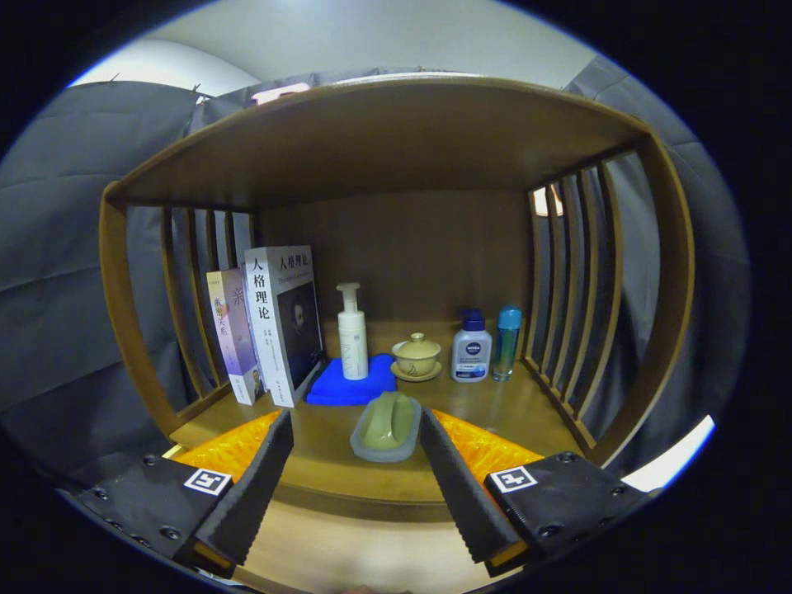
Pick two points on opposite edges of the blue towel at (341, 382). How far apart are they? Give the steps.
Physical size ≈ 12.8 cm
Opposite edges: (312, 385), (394, 377)
Size in the image = √((394 - 312)² + (385 - 377)²) = 82 px
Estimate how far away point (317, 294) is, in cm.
51.9
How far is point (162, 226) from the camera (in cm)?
27.9
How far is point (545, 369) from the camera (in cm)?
34.6
